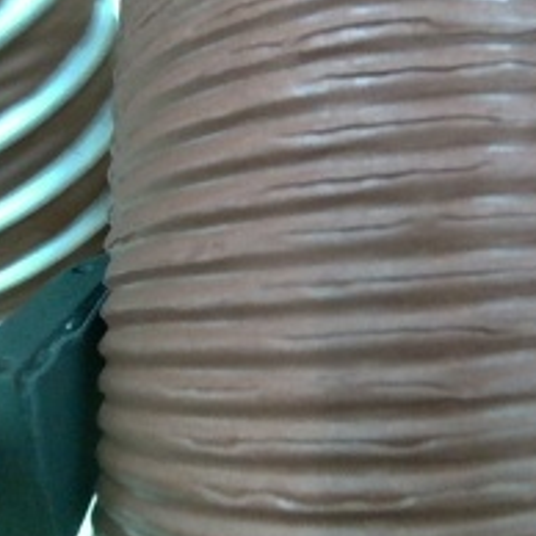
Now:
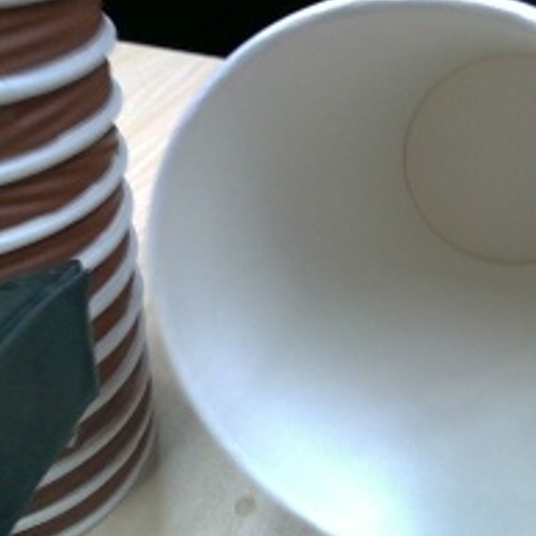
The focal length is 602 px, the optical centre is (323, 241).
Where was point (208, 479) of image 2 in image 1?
hidden
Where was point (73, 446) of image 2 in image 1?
hidden
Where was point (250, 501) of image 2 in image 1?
hidden
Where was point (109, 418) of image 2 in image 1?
hidden
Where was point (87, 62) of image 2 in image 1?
out of view
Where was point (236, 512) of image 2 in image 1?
hidden
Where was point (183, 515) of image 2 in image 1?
hidden
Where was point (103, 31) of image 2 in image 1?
out of view
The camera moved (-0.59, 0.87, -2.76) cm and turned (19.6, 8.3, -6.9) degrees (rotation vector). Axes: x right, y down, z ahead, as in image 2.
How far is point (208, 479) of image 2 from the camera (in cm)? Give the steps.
In image 1: hidden, so can't triangulate
Depth by eye ~ 18.8 cm
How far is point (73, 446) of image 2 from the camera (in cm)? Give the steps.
In image 1: hidden, so can't triangulate
Depth by eye ~ 15.5 cm
